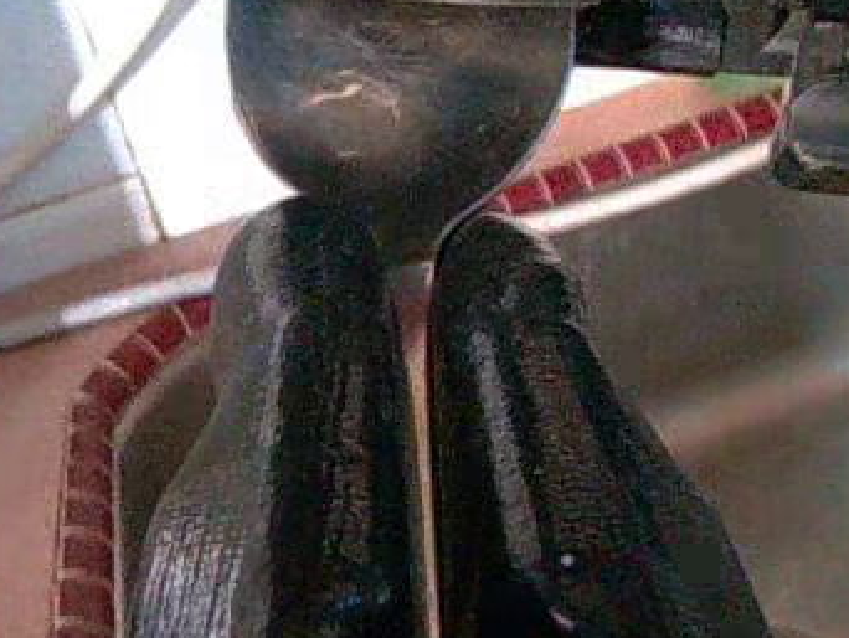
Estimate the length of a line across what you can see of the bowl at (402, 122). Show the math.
Real span ≈ 3.4 cm
Opposite edges: (231, 92), (531, 146)
Apparent span = √((531 − 231)² + (146 − 92)²) = 305 px
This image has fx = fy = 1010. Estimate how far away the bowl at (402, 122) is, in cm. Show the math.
Distance = focal length × real span / apparent span = 1010 × 3.4 / 305 = 11.3 cm
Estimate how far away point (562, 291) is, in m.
0.087
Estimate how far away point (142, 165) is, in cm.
47.8
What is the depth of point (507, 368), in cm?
7.4
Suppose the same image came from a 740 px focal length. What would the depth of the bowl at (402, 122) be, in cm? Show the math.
Distance = focal length × real span / apparent span = 740 × 3.4 / 305 = 8.2 cm
